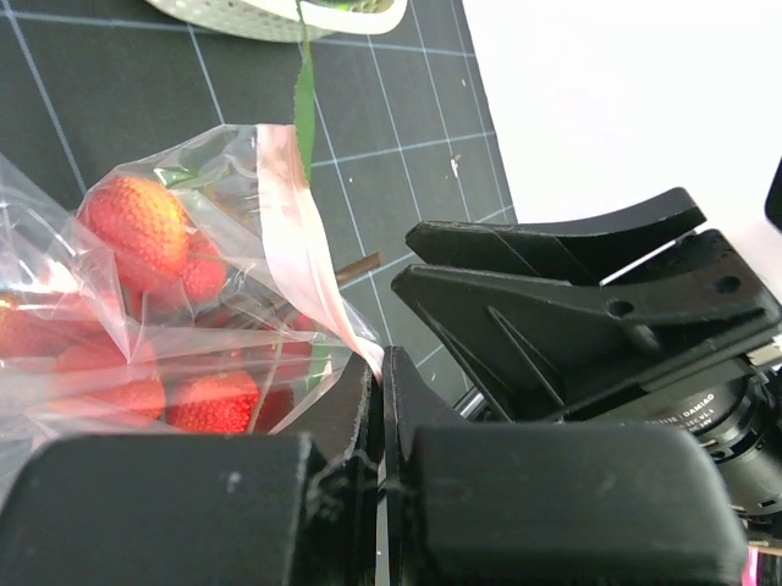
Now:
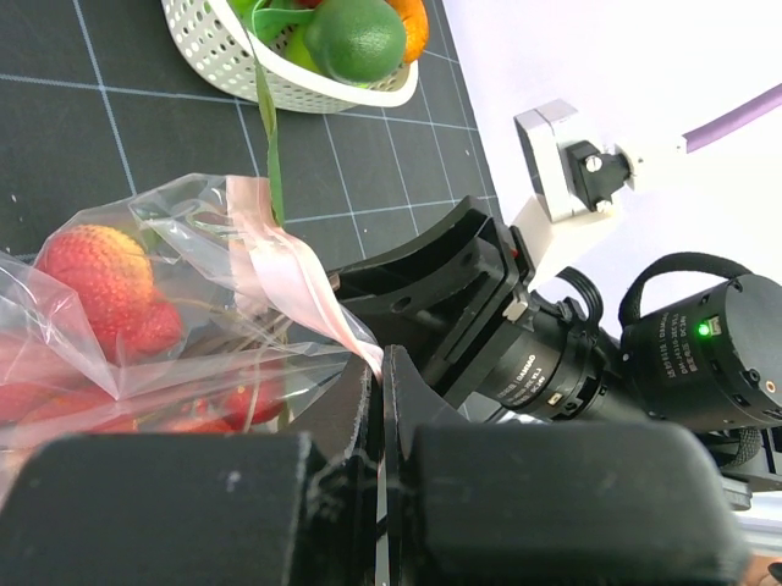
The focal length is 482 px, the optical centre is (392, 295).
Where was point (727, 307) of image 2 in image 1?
moved
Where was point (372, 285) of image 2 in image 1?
moved
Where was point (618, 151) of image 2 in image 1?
moved
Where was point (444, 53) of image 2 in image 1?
out of view
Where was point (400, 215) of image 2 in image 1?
[389, 160]
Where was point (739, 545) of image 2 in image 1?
on the gripper
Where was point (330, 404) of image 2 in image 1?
on the gripper
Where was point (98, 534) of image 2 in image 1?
on the gripper
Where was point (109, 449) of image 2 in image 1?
on the gripper
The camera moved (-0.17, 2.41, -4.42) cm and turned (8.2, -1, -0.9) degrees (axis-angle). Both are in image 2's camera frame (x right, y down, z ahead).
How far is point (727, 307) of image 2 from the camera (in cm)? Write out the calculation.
Match in image 1: it moved, so can't triangulate
Depth by eye ≈ 17.0 cm
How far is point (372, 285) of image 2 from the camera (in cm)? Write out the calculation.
Match in image 1: it moved, so can't triangulate
Depth by eye ≈ 24.0 cm
